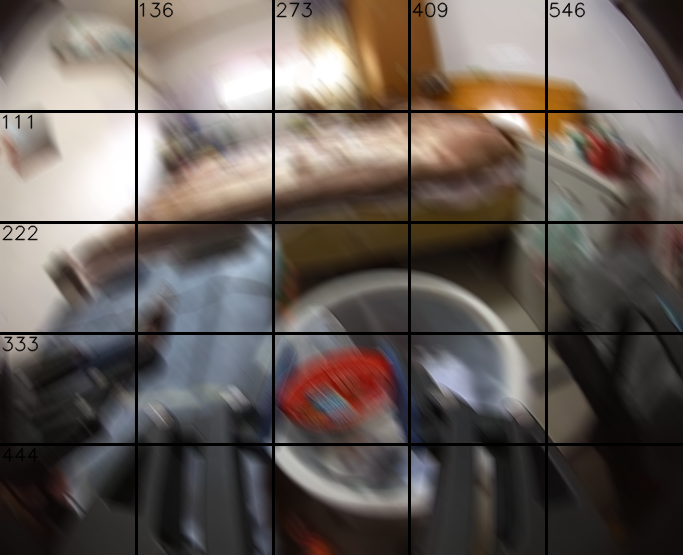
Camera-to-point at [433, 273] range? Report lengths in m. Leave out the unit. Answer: 1.023
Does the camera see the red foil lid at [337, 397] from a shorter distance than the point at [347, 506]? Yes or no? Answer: yes
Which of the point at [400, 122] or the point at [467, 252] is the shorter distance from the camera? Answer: point at [467, 252]
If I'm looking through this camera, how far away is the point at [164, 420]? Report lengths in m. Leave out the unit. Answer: 0.061
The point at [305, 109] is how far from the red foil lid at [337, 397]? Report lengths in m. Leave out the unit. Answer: 2.747
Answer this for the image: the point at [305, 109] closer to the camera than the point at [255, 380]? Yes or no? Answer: no
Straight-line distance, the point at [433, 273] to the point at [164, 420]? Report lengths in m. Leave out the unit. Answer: 1.069
